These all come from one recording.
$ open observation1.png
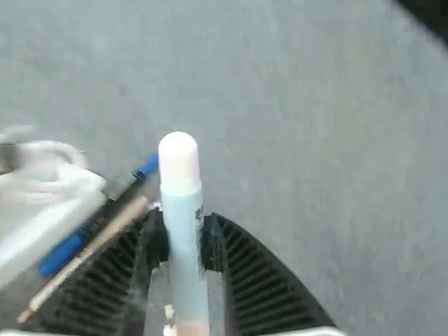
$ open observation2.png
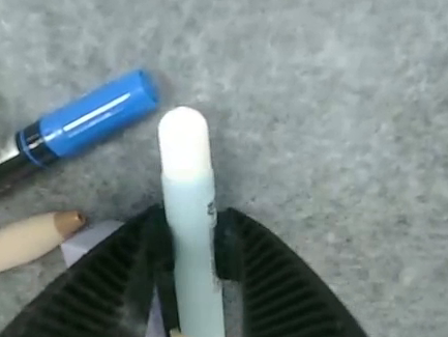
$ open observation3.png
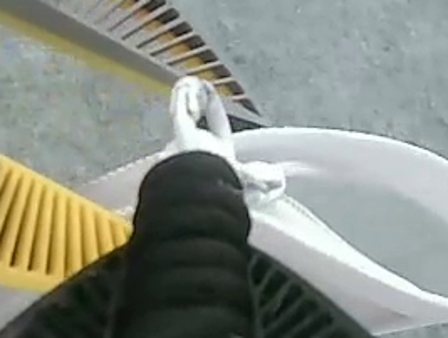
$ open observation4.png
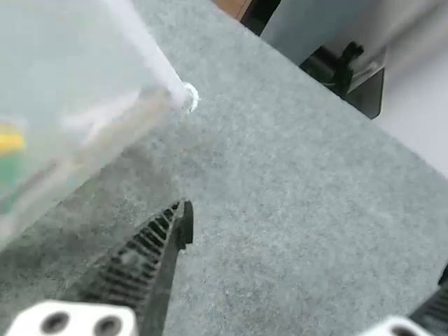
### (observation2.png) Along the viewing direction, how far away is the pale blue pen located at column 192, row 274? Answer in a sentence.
Seen from the camera, the pale blue pen located at column 192, row 274 lies at a depth of 5.0 inches.

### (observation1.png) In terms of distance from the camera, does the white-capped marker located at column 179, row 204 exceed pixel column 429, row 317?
nope

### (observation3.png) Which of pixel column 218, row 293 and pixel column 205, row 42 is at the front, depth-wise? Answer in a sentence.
Between pixel column 218, row 293 and pixel column 205, row 42, the one more in the foreground is pixel column 218, row 293.

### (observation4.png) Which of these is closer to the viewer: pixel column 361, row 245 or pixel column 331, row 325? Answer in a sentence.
Checking pixel column 361, row 245 against pixel column 331, row 325, the one with less depth is pixel column 331, row 325.

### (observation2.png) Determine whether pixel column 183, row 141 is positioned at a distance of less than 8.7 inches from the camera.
yep

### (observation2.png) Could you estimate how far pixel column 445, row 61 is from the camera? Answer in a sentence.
The distance from the camera to pixel column 445, row 61 is 4.6 inches.

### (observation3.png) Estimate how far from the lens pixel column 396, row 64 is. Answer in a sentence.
As far as I can tell, pixel column 396, row 64 is 18.9 inches from the camera.

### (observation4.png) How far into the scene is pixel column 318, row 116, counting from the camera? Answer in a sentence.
Measured from the camera, pixel column 318, row 116 is 16.1 inches away.

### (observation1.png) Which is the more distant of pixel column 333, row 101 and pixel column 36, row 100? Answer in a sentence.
Looking at pixel column 333, row 101 and pixel column 36, row 100, the one further back is pixel column 333, row 101.

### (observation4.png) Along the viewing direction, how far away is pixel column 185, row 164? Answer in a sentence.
From where the picture was taken, pixel column 185, row 164 is about 12.3 inches away.

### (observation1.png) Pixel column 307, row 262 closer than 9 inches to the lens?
nope

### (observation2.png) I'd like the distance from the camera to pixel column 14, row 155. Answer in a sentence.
Pixel column 14, row 155 appears at a camera distance of 4.6 inches.

